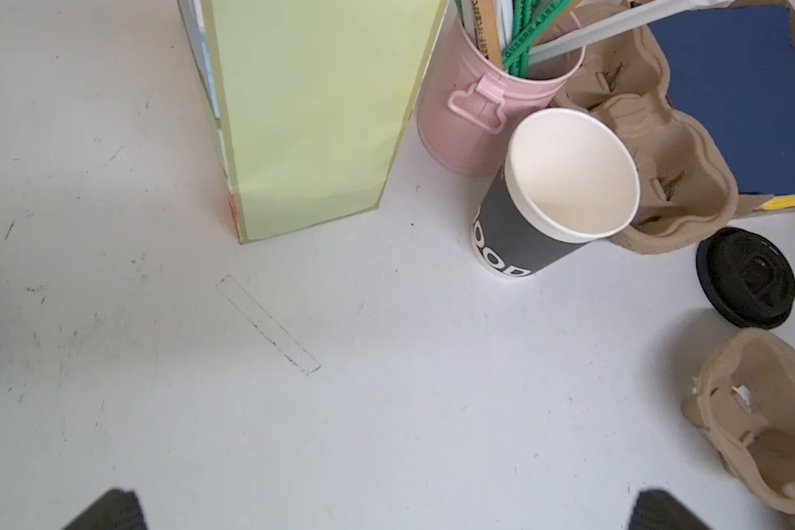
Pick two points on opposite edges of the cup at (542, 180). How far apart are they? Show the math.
True size ≈ 8.0 cm
Opposite edges: (517, 127), (575, 249)
Apparent size = √((575 − 517)² + (249 − 127)²) = 135 px
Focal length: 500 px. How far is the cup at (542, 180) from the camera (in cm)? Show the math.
Depth = focal length × true size ÷ apparent size = 500 × 8.0 ÷ 135 = 29.6 cm
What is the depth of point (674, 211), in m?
0.42
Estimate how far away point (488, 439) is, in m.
0.35
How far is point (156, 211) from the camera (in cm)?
36.2
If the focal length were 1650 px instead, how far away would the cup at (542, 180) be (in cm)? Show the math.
Depth = focal length × true size ÷ apparent size = 1650 × 8.0 ÷ 135 = 97.8 cm
